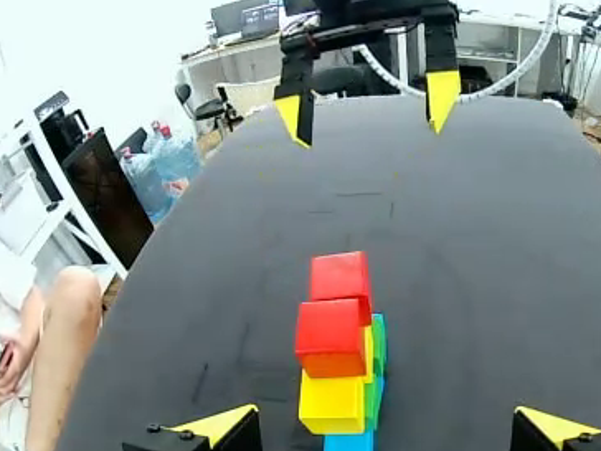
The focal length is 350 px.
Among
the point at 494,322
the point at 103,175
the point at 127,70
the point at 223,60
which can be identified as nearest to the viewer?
the point at 494,322

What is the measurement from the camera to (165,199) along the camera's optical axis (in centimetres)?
205.7

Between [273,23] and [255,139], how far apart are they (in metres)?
2.231

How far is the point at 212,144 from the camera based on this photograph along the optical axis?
2.754m

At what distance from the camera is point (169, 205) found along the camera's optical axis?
2089 mm

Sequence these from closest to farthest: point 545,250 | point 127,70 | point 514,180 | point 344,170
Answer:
point 545,250, point 514,180, point 344,170, point 127,70

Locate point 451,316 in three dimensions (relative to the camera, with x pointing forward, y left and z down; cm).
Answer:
(27.2, -12.9, 7.7)

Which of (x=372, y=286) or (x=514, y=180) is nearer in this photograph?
(x=372, y=286)

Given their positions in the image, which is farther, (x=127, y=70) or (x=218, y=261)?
(x=127, y=70)

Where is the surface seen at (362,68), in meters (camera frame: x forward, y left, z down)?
(1.633, -0.269, -0.808)

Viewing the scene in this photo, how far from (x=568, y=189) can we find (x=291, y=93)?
37.8cm

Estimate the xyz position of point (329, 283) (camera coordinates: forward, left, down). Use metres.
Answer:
(0.182, -0.015, 0.030)

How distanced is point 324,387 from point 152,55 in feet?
9.303

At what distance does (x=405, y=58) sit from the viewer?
2.142m

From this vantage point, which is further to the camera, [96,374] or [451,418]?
[96,374]

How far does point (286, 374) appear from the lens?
27.2cm

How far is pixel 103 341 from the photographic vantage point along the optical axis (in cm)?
36.0

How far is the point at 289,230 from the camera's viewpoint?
0.416 meters

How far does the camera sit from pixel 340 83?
1.595 meters

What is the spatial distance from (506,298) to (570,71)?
2.681 m

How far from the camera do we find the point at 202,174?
0.603m

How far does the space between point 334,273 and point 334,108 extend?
1.903ft

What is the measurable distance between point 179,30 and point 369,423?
3.118m
